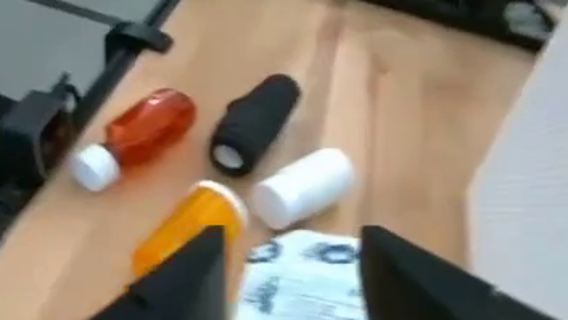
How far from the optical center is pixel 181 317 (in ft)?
0.215

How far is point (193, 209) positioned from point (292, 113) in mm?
155

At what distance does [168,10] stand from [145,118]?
207 millimetres

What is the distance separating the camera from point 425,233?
404 mm

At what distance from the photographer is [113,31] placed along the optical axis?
1.604ft

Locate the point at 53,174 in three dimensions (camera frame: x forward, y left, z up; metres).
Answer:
(0.355, 0.162, -0.010)

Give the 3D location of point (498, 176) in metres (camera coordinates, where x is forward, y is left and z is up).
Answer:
(0.380, -0.149, -0.011)

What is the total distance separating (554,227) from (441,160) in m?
0.193

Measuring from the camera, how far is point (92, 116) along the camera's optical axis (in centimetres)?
40.5

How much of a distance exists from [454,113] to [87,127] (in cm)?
34.8

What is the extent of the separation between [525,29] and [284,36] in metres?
0.315

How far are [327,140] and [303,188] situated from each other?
0.105 m

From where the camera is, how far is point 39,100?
1.079ft

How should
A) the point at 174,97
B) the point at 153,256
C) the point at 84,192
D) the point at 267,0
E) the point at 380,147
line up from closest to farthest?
the point at 153,256 → the point at 84,192 → the point at 174,97 → the point at 380,147 → the point at 267,0

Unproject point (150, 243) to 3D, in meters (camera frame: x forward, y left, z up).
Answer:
(0.301, 0.079, -0.049)

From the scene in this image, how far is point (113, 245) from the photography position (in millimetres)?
328

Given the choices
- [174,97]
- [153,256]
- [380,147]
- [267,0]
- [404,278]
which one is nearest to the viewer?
[404,278]

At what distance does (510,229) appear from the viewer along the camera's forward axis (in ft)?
1.098

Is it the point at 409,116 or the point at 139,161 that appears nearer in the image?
the point at 139,161

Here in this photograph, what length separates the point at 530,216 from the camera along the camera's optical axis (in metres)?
0.314

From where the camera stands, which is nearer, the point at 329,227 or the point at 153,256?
the point at 153,256

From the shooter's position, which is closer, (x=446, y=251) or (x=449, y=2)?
(x=446, y=251)

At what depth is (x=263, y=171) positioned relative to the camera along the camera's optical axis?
40.9 centimetres
